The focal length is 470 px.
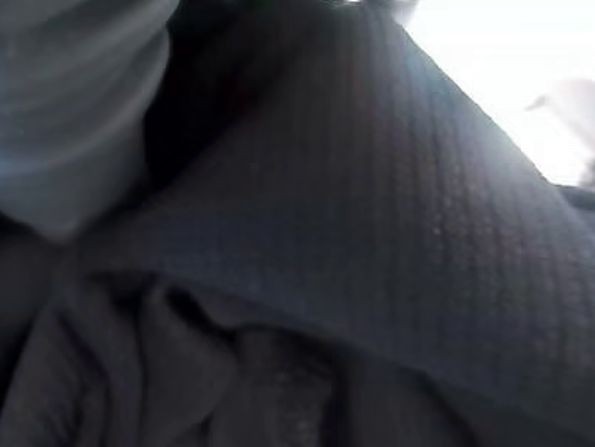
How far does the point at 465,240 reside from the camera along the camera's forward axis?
6.9 cm

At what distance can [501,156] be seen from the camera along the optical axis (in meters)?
0.080

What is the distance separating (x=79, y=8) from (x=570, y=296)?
0.072m

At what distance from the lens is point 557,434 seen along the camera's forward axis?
0.232 ft

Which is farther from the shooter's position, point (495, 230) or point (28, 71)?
point (495, 230)

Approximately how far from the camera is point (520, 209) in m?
0.074

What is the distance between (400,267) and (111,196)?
1.66 inches

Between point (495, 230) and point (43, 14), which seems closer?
point (43, 14)

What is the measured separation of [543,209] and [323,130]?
34 mm

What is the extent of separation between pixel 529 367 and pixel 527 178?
0.029m

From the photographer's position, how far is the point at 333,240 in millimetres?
68

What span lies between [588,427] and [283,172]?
0.051 metres

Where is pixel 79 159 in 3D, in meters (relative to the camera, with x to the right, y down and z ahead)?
(-0.029, -0.009, 0.058)

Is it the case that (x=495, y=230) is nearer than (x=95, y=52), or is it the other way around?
(x=95, y=52)

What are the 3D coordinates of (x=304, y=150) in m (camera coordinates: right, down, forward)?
(0.001, -0.011, 0.071)

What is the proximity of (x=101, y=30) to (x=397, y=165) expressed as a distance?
44 millimetres

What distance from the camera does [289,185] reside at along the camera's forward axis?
0.226 ft

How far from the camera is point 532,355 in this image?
67 millimetres

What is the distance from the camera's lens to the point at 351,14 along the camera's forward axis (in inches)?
3.18

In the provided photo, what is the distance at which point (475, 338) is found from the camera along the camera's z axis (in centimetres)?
6.8

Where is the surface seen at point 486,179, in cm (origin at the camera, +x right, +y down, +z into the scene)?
(2.7, -0.7, 7.5)
